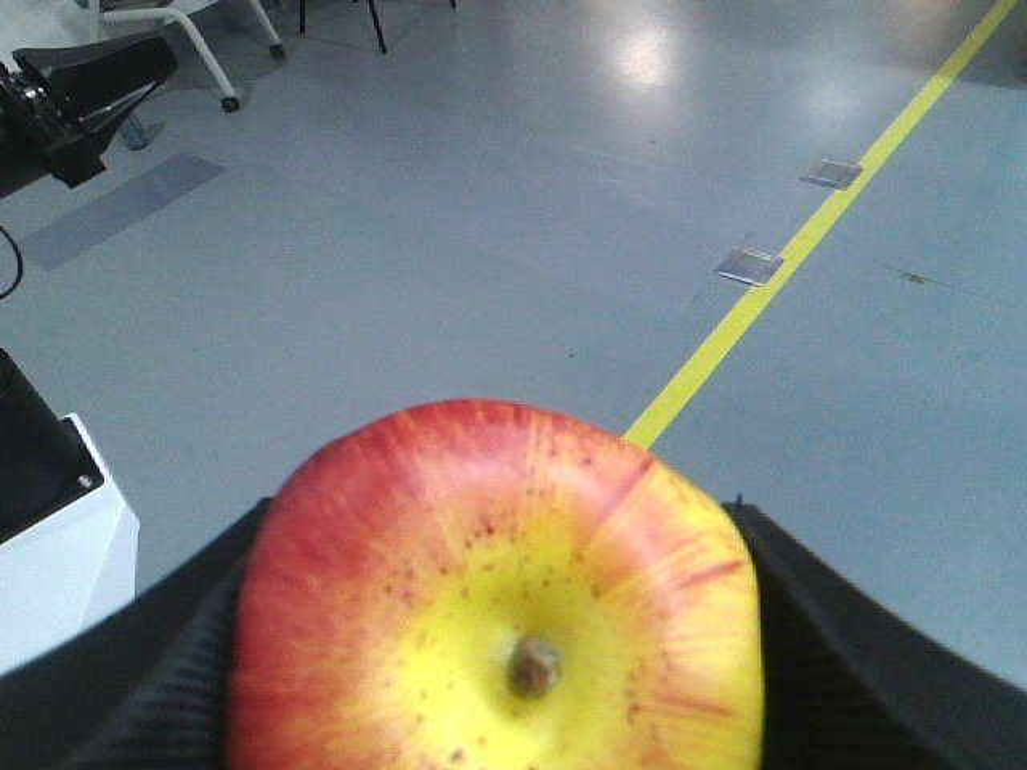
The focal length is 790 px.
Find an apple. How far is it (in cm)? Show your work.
Pixel: (487, 584)
Opposite edges: (243, 584), (755, 584)
Size in pixels = 755 - 243 = 512 px
Real size ~ 6.0 cm
Distance from the camera = focal length * real size / size in pixels = 790 * 6.0 / 512 = 9.3 cm
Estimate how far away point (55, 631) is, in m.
0.523
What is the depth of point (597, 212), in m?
2.099
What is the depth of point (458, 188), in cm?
228.3
